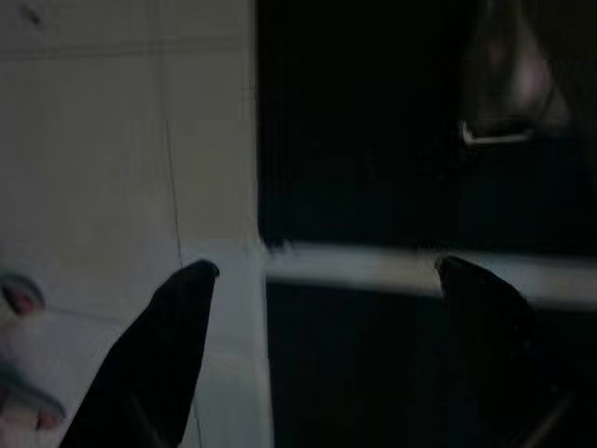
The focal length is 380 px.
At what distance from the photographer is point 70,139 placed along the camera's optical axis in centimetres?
79.6

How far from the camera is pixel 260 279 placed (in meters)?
0.686

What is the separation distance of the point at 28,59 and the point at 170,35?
38.0 centimetres

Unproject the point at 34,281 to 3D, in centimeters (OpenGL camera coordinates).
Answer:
(-63.5, -13.9, -89.0)

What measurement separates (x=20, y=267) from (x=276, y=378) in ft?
2.192

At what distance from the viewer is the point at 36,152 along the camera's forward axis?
81.8 cm

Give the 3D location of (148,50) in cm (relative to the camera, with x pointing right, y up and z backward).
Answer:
(-28.1, 31.3, -68.7)

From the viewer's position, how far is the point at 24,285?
0.902 metres

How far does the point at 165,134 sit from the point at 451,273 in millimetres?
712

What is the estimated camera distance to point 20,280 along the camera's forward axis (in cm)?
90.2

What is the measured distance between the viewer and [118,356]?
2.87 inches

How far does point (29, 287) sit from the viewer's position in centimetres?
90.0

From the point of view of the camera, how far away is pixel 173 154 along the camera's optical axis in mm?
727

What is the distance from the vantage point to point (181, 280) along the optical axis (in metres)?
0.093

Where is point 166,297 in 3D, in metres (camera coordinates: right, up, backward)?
(-0.031, -0.017, -0.086)
